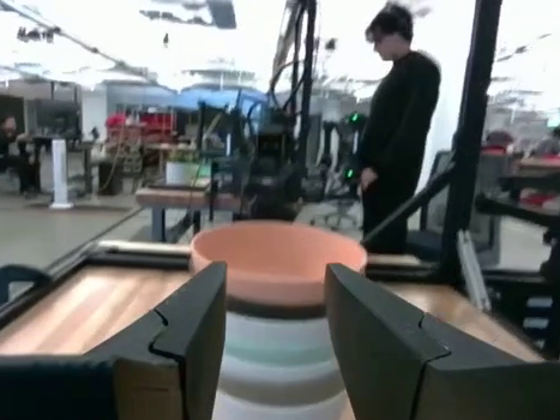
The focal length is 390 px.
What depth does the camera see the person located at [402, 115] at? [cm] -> Roughly 164.5 centimeters from the viewpoint.
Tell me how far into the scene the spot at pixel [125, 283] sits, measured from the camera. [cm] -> The spot at pixel [125, 283] sits about 68.8 centimeters away.
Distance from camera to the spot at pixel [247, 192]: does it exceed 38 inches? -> no
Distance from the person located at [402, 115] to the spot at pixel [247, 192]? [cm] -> approx 123.9 centimeters
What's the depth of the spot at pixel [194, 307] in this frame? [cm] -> Close to 7.5 centimeters.
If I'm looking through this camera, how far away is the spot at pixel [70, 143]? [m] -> Estimated at 5.194 meters.
